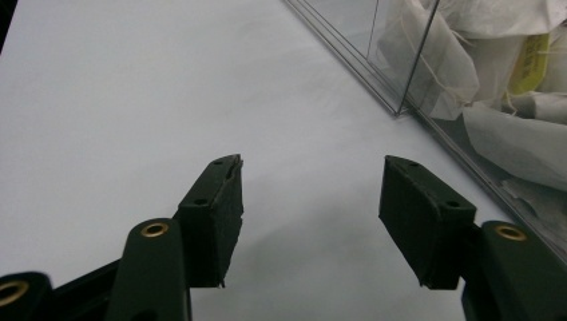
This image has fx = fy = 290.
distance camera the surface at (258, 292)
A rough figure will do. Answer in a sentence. The surface at (258, 292) sits about 4 inches away.
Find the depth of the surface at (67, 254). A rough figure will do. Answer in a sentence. I'd estimate 5 inches.
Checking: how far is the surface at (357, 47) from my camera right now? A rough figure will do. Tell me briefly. 8 inches from the camera.
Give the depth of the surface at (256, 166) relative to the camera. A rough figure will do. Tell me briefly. Estimated at 6 inches.
